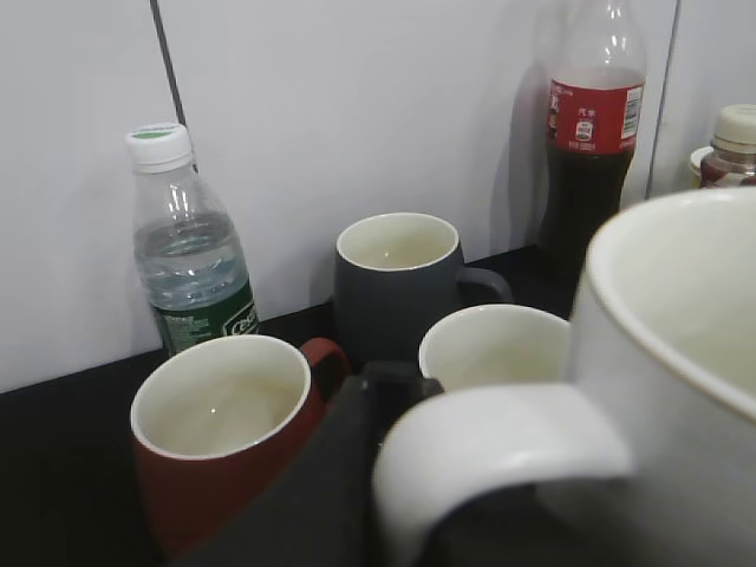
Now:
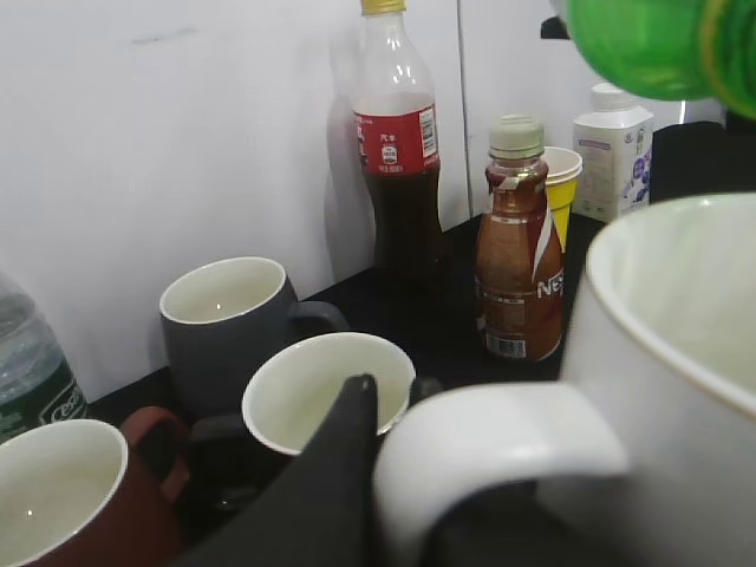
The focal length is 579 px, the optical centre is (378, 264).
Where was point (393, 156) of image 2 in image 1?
[588, 133]
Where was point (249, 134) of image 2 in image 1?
[440, 91]
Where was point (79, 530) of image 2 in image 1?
[267, 436]
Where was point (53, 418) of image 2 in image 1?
[233, 330]
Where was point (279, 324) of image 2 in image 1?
[446, 284]
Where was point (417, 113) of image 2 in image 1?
[625, 90]
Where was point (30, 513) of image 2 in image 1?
[213, 411]
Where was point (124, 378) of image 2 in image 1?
[284, 308]
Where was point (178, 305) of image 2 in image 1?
[353, 247]
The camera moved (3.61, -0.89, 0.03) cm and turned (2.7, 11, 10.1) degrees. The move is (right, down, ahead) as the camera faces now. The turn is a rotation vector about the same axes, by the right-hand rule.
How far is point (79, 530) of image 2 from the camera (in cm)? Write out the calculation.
In image 1: (267, 436)
Lens distortion: small
Corrected for the turn = (267, 436) rotated by (-2.7, -11, -10.1) degrees = (181, 504)
Disparity in x = 181 − 79 = 102 px
Pixels from centre = 181 − 378 = -197 px
Depth = (focal length × move right − pixels from centre × move ahead) ÷ disparity = (579 × 3.61 − (-197) × 0.03) ÷ 102 = (2090.19 − (-5.91)) ÷ 102 = 2096.1 ÷ 102 = 20.6 cm
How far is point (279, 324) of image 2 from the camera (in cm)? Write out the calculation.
In image 1: (446, 284)
Lens distortion: small
Corrected for the turn = (446, 284) rotated by (-2.7, -11, -10.1) degrees = (340, 309)
Disparity in x = 340 − 279 = 61 px
Pixels from centre = 340 − 378 = -38 px
Depth = (focal length × move right − pixels from centre × move ahead) ÷ disparity = (579 × 3.61 − (-38) × 0.03) ÷ 61 = (2090.19 − (-1.14)) ÷ 61 = 2091.33 ÷ 61 = 34.3 cm
